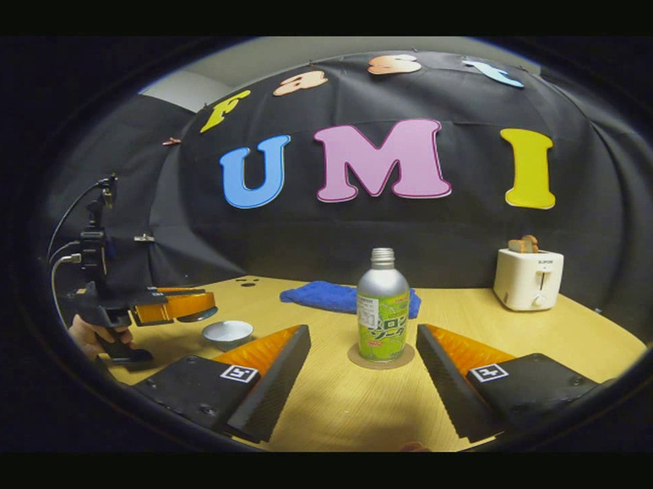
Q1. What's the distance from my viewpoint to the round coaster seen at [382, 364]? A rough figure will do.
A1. 24 cm

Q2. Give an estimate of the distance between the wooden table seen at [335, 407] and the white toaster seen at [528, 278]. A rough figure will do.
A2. 46 cm

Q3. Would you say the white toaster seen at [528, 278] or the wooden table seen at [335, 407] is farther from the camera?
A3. The white toaster

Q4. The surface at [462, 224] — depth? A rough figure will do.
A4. 46 cm

